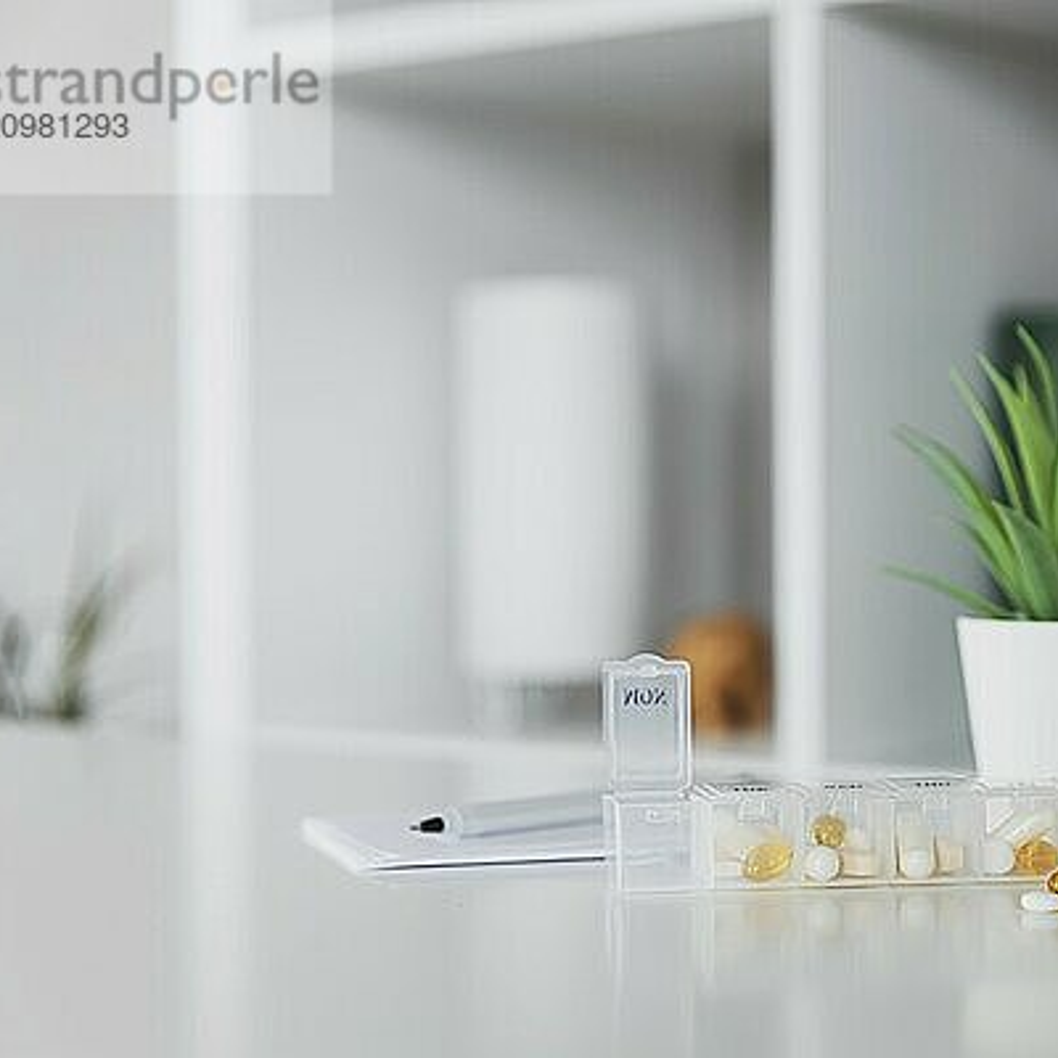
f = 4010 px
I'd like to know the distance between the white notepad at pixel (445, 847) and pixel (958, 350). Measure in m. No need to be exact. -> 0.4
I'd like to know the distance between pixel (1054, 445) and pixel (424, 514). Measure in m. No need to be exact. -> 0.6
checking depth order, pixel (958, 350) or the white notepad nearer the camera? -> white notepad
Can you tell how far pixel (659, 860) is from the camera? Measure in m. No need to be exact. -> 1.1
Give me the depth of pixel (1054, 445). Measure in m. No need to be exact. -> 1.3
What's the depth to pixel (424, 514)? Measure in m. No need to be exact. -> 1.8
